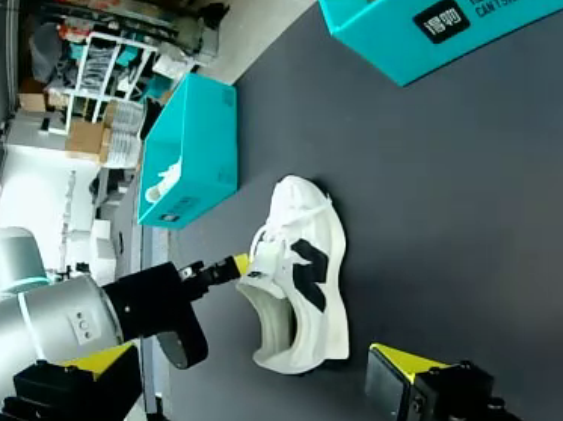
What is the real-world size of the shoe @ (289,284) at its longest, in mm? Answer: 283 millimetres
